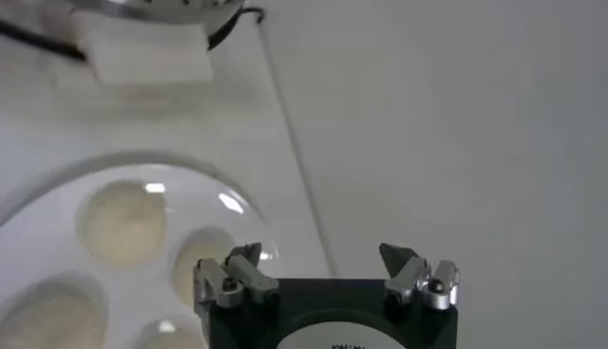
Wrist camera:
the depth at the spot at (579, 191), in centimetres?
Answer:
around 26.8 cm
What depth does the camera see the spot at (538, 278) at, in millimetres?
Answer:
around 300 mm
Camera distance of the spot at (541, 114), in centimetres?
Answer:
around 27.7 cm
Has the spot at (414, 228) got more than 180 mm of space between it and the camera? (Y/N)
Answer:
Y
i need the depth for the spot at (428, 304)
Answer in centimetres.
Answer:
around 14.7 cm
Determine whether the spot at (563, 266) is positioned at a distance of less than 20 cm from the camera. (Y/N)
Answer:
N
